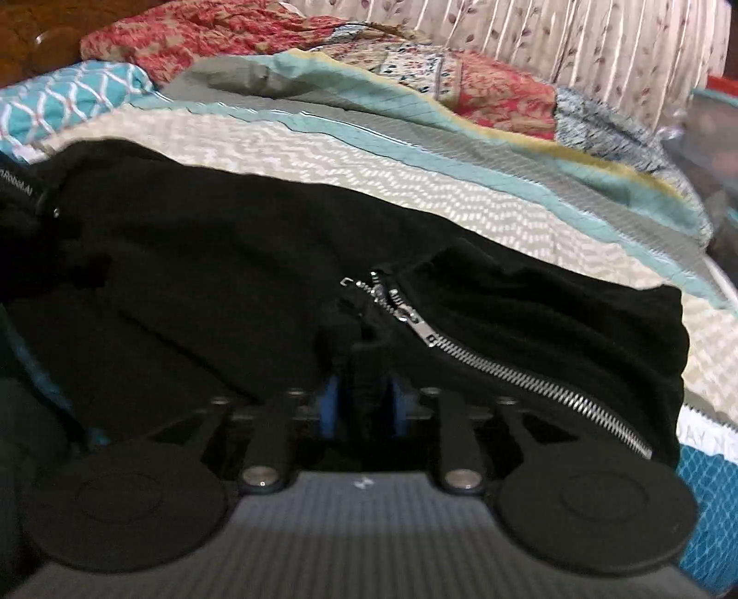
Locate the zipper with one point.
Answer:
(487, 365)

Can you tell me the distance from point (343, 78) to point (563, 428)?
0.78 metres

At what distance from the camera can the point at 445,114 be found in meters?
0.61

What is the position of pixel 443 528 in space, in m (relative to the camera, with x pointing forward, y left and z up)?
(0.043, -0.013, -0.036)

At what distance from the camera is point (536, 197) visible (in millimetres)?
482

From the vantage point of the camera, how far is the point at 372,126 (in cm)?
62.4

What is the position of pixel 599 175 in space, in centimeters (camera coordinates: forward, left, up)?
(55.8, -49.5, 24.9)

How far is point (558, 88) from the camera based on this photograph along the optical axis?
2.112ft

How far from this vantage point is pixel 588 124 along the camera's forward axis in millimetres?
596

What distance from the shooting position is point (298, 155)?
48.7cm

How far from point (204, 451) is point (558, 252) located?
0.41 metres

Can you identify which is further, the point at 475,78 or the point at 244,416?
the point at 475,78

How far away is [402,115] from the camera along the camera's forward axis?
625 mm

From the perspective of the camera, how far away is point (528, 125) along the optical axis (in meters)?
0.61

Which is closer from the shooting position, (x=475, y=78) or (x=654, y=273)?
(x=654, y=273)

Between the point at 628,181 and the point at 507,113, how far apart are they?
1.011ft

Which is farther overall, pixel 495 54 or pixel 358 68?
pixel 495 54

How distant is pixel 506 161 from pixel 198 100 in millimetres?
749
